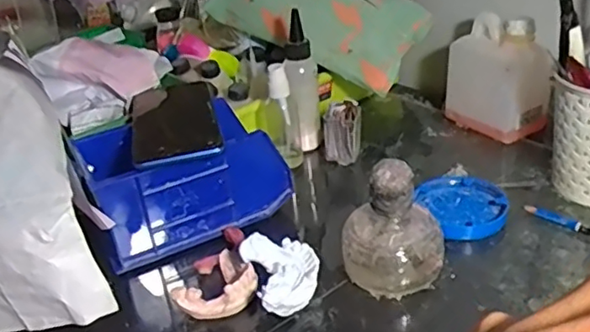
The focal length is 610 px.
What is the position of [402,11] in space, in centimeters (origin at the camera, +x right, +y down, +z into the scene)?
(12.1, -17.4, 69.3)

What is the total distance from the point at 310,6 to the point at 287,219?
0.814 ft

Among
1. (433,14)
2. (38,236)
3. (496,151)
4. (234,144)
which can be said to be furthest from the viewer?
(433,14)

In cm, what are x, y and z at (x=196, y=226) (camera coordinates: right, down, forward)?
(-8.6, 5.3, 53.5)

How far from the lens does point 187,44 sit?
689 mm

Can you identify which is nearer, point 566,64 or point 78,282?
point 78,282

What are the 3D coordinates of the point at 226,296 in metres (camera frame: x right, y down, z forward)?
(-0.050, 0.097, 0.454)

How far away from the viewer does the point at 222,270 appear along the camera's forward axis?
0.498m

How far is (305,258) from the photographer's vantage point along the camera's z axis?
18.49 inches

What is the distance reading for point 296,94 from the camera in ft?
2.069

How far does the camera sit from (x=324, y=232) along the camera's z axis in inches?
28.59

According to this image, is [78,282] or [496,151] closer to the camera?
[78,282]

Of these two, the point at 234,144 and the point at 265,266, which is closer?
the point at 265,266

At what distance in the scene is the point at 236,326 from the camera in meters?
0.460

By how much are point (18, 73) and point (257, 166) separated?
204 millimetres

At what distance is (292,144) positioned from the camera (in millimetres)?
637

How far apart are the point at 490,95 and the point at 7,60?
0.431m

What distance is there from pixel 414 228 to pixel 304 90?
0.235m

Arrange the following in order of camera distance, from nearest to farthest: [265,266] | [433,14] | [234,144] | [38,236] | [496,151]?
[38,236] → [265,266] → [234,144] → [496,151] → [433,14]

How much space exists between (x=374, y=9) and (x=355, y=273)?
1.092 feet

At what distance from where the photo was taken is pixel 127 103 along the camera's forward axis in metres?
0.600

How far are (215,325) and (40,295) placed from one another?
126 mm

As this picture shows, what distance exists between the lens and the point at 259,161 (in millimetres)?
538
